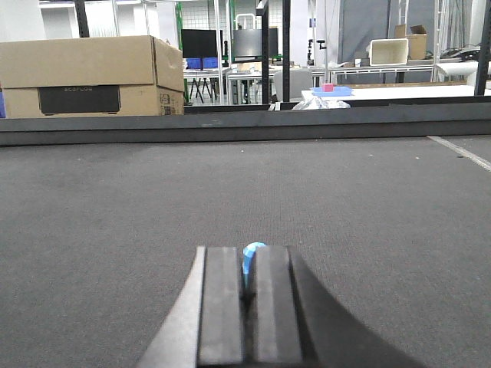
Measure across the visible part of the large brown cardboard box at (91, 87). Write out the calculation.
Actual span ≈ 20.5 cm
Opposite edges: (91, 38), (92, 116)
Apparent span = sqrt((92 - 91)^2 + (116 - 38)^2) = 78 px
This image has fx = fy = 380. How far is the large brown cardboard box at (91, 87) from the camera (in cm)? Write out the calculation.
Depth = focal length * actual span / apparent span = 380 * 20.5 / 78 = 99.9 cm
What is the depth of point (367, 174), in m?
0.708
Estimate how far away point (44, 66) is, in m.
1.044
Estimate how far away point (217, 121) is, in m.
1.010
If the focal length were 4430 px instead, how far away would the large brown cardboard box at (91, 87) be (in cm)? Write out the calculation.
Depth = focal length * actual span / apparent span = 4430 * 20.5 / 78 = 1164.3 cm
